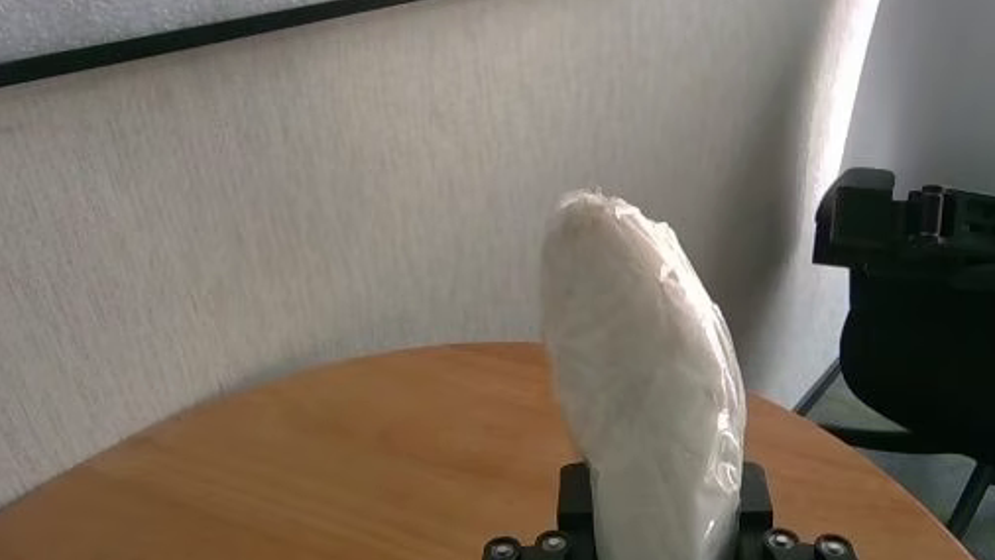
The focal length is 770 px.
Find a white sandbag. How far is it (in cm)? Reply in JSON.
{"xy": [647, 376], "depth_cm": 16.3}
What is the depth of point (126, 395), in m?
0.500
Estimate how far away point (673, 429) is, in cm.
15.8
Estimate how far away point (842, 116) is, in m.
1.387
